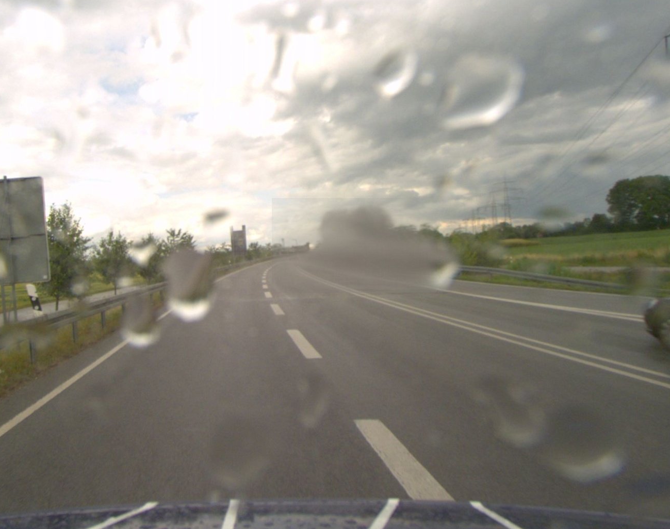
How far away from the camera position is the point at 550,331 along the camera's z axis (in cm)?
1117

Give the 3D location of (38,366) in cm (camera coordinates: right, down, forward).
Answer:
(-501, 174, 714)

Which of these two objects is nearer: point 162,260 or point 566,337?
point 566,337

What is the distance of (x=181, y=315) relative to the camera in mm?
13808

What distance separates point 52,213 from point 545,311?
1940 cm

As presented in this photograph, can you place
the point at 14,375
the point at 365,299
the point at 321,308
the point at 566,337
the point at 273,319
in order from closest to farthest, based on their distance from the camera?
1. the point at 14,375
2. the point at 566,337
3. the point at 273,319
4. the point at 321,308
5. the point at 365,299

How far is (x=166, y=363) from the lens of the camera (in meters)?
7.38

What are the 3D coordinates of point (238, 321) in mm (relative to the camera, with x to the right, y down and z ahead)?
(-2707, 1569, 12681)

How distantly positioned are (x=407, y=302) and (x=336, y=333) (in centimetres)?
715

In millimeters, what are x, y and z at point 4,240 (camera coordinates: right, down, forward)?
(-7132, -524, 8951)

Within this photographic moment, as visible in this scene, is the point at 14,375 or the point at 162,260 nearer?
the point at 14,375

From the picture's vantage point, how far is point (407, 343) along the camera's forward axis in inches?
380

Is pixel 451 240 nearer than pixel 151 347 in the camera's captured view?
No

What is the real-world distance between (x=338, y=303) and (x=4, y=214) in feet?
36.8

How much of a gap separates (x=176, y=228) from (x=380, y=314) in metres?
41.1

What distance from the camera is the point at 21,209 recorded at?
9012 millimetres

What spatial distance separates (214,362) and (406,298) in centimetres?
1251

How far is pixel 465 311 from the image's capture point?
15.0 m

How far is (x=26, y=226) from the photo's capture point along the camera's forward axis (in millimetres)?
9019

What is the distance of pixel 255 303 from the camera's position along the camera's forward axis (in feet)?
57.4

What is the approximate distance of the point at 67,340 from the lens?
33.1ft

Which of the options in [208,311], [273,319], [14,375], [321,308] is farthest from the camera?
[321,308]

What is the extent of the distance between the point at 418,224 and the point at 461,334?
154ft
